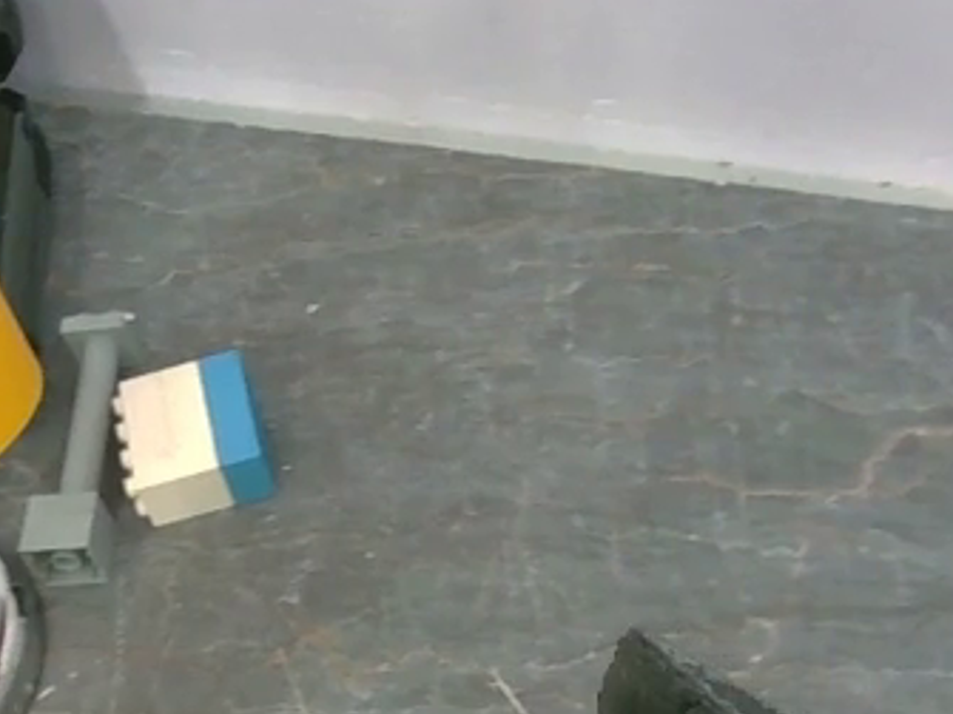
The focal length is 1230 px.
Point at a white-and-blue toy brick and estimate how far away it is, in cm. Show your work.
Pixel: (183, 408)
Endpoints: (169, 369), (206, 512)
Size in pixels = √((206 − 169)² + (512 − 369)²) = 148 px
Real size ≈ 6.9 cm
Distance from the camera = focal length × real size / size in pixels = 1230 × 6.9 / 148 = 57.3 cm
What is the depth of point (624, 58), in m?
0.617
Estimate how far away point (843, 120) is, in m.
0.597
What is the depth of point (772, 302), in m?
0.570
